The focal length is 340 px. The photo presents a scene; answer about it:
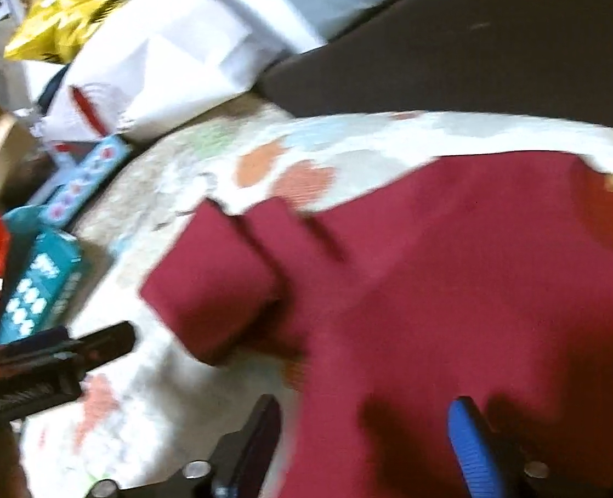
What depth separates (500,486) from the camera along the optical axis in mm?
54

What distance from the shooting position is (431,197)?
0.748 feet

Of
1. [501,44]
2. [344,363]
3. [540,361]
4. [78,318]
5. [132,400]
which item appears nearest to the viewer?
[540,361]

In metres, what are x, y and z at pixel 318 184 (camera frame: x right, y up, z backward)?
(0.011, 0.063, -0.327)

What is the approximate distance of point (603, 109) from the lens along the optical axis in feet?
0.76

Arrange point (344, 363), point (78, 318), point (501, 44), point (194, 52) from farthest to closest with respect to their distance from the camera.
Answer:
point (194, 52)
point (78, 318)
point (501, 44)
point (344, 363)

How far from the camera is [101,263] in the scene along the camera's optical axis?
0.46 meters

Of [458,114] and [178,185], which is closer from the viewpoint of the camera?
[458,114]

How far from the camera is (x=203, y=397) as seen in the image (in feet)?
0.70

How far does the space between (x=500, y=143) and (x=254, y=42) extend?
49.2 cm

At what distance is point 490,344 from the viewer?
0.453ft

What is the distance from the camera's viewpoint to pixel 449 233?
198 mm

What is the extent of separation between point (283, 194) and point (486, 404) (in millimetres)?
275

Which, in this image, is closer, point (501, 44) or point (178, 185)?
point (501, 44)

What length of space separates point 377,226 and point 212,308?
135 millimetres

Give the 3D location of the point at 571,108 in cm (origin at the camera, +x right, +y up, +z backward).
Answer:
(26.9, 17.1, -26.0)

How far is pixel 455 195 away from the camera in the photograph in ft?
0.71

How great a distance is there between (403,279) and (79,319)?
41.0 cm

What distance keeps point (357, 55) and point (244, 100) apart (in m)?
0.26

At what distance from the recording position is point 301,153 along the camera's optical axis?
1.294 feet

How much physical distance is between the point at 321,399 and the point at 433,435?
6.5 cm

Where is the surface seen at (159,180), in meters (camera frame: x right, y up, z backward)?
(-0.264, 0.131, -0.560)

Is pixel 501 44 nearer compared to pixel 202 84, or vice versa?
pixel 501 44
